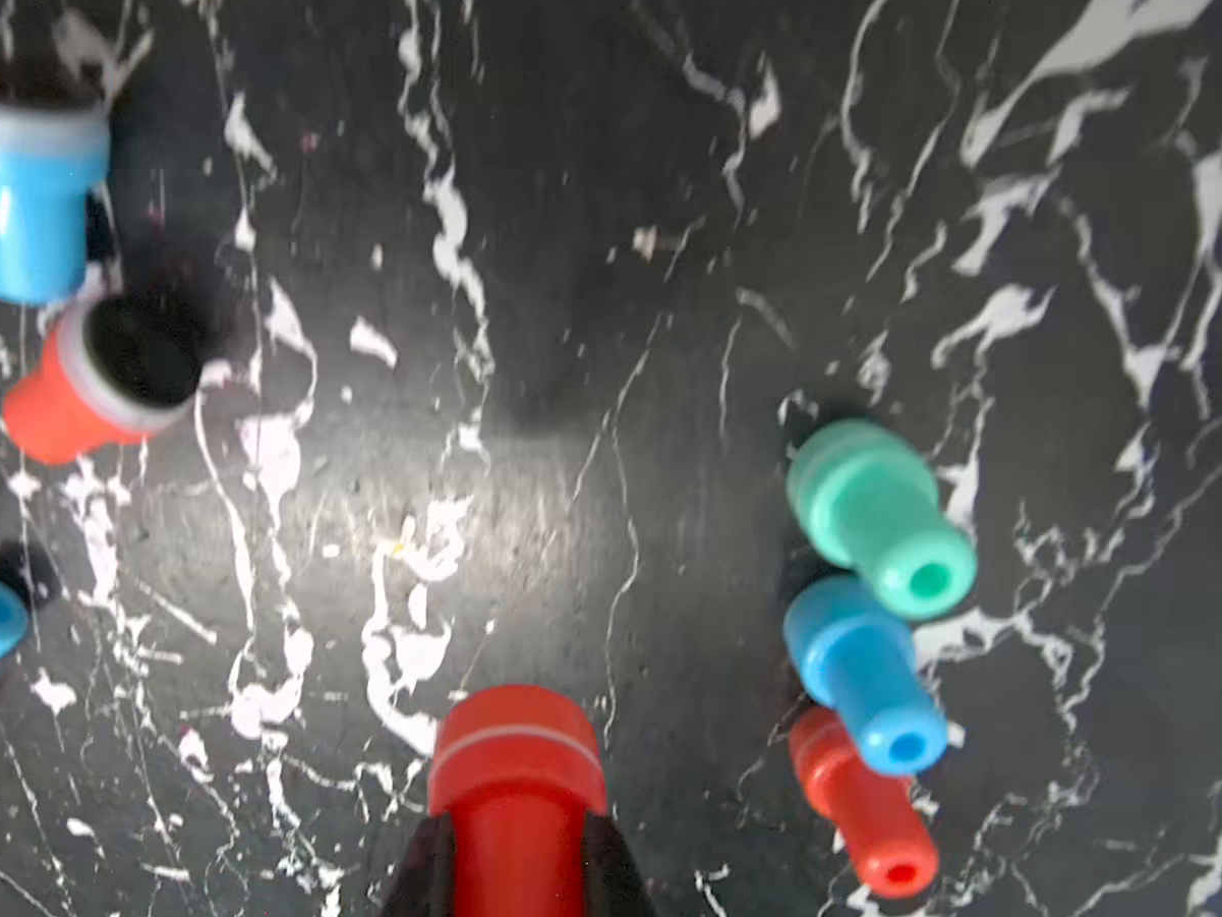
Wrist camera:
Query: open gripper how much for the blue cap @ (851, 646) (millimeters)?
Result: 24
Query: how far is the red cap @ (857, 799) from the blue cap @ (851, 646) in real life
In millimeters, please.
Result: 40
